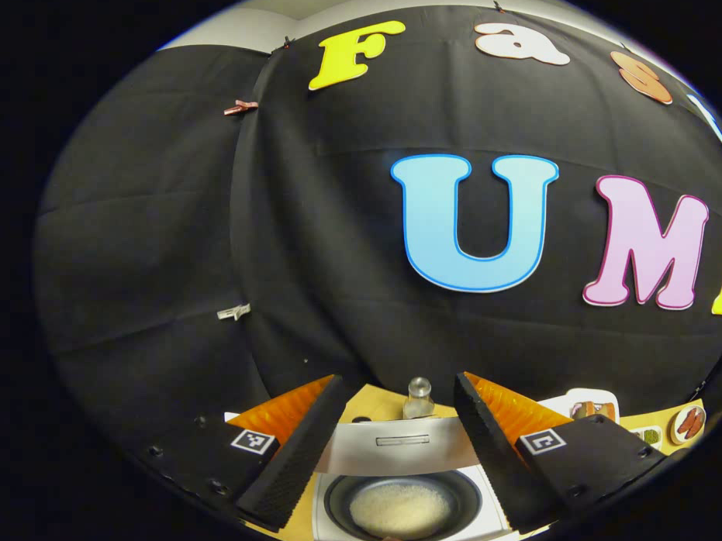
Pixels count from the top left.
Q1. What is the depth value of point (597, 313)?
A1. That's 30.8 centimetres.

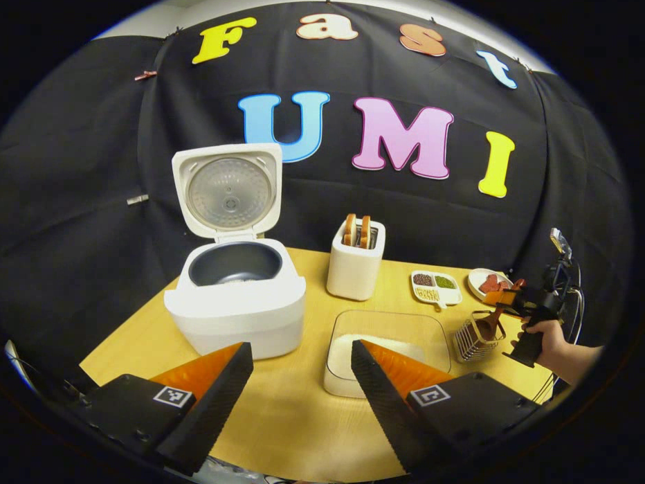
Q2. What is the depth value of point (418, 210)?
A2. That's 72.3 centimetres.

